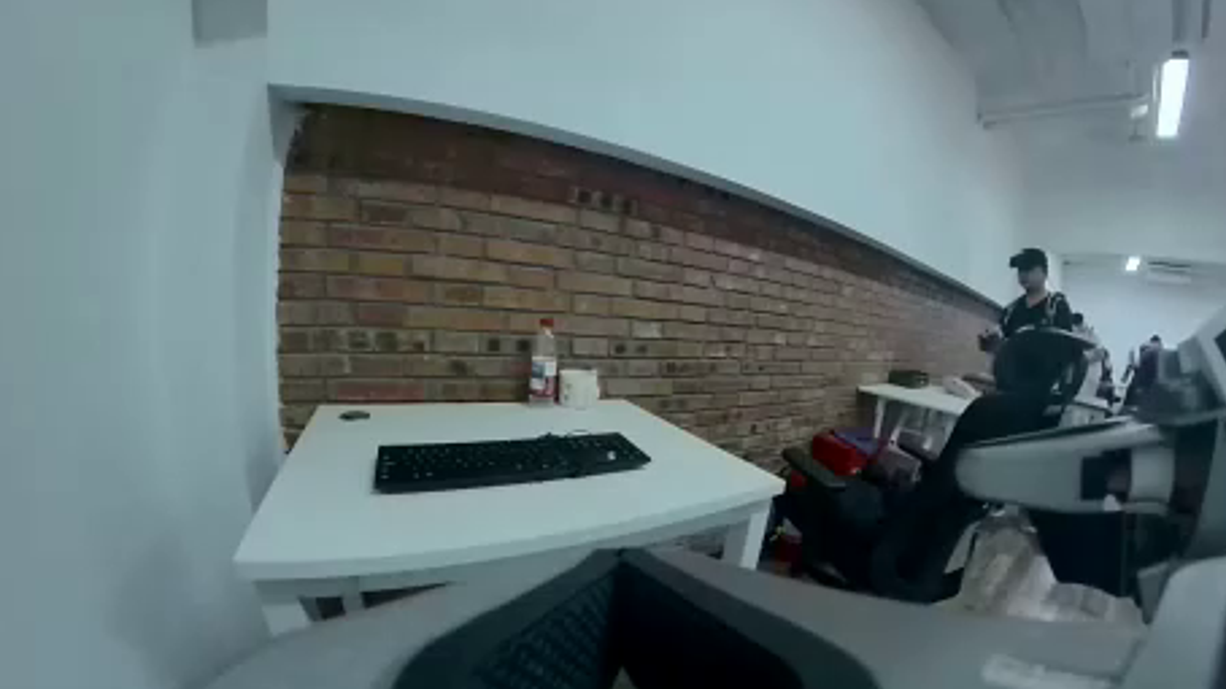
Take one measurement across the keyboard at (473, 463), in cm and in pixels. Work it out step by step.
Actual span ≈ 43.7 cm
Edges: (372, 470), (645, 452)
Span in pixels = sqrt((645 - 372)^2 + (470 - 452)^2) = 274 px
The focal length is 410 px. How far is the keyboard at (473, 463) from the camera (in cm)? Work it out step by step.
Depth = focal length * actual span / span in pixels = 410 * 43.7 / 274 = 65.4 cm
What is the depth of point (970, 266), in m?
2.183
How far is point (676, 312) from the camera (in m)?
1.243
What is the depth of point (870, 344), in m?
1.855
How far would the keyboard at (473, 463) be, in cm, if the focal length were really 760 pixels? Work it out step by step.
Depth = focal length * actual span / span in pixels = 760 * 43.7 / 274 = 121.2 cm
